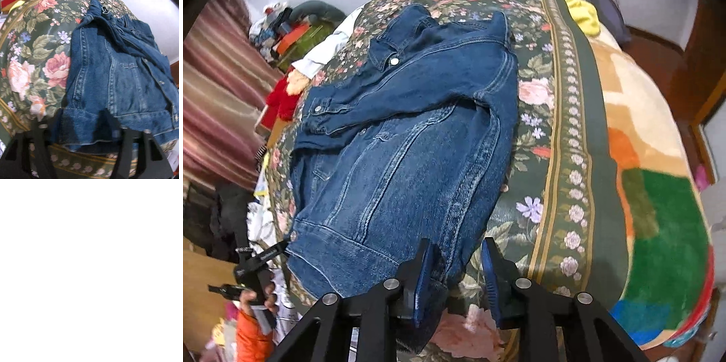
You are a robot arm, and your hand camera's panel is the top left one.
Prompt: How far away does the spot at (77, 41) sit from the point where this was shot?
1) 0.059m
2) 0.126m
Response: 2)

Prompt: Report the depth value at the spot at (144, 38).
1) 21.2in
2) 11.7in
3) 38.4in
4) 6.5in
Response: 2)

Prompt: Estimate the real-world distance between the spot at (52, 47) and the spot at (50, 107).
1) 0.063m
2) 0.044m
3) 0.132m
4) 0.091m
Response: 4)

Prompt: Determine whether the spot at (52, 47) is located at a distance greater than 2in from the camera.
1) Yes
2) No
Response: 1)

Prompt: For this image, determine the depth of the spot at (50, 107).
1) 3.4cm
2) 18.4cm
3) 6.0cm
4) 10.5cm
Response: 4)

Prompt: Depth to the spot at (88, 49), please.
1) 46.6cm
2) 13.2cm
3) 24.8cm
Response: 2)

